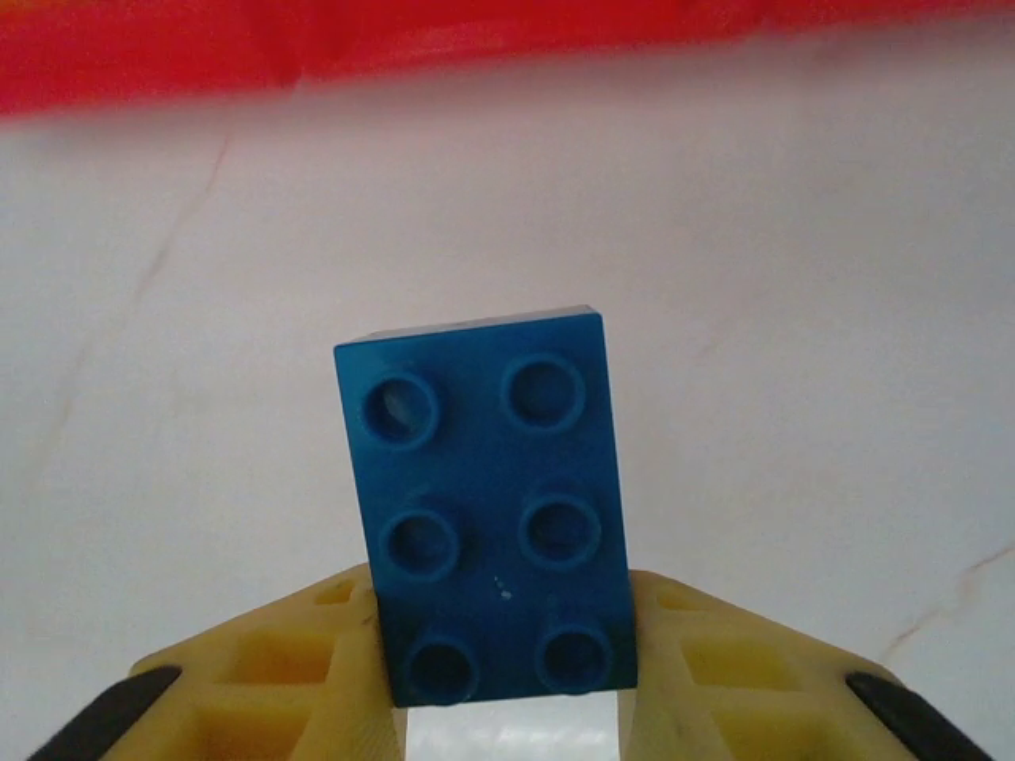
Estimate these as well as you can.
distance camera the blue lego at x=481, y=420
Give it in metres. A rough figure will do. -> That's 0.07 metres.
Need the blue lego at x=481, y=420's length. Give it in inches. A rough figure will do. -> Roughly 2 inches.
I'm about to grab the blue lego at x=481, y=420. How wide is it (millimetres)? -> Probably around 31 millimetres.
